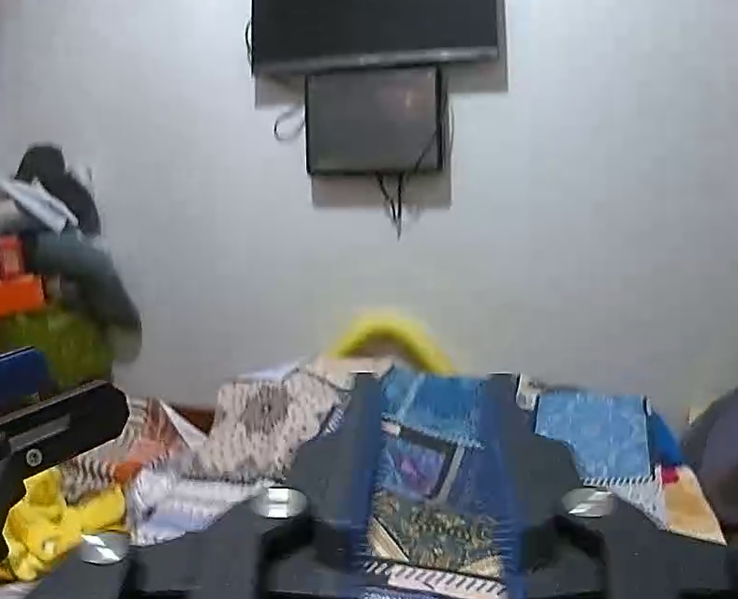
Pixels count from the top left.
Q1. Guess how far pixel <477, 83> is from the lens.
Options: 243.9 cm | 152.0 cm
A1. 152.0 cm

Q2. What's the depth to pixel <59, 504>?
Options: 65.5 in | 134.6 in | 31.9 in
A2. 31.9 in

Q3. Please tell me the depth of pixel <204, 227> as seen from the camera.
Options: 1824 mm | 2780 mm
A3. 1824 mm

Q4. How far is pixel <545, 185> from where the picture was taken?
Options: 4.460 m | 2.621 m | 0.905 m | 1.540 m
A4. 1.540 m

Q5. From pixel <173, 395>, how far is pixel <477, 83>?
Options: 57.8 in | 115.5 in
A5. 57.8 in

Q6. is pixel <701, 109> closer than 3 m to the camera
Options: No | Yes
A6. Yes

